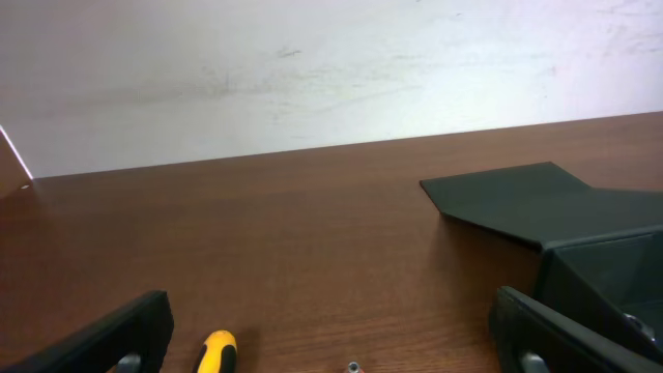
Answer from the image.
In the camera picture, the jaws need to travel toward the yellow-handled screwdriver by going down.
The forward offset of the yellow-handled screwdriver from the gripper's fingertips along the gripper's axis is 8.9 centimeters.
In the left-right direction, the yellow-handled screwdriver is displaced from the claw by 8.1 centimeters to the left.
